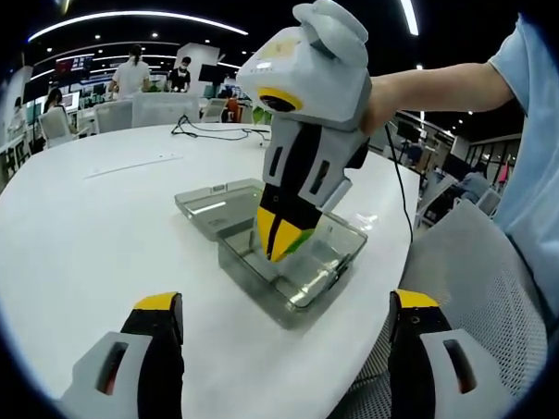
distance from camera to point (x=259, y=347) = 5.5 inches.
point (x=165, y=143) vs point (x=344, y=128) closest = Point (x=344, y=128).
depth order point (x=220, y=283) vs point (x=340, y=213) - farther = Point (x=340, y=213).
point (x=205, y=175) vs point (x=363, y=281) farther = Point (x=205, y=175).
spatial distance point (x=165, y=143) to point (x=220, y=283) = 23.3 inches.
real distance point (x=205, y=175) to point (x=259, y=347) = 14.4 inches.
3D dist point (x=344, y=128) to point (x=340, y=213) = 11.6 inches.
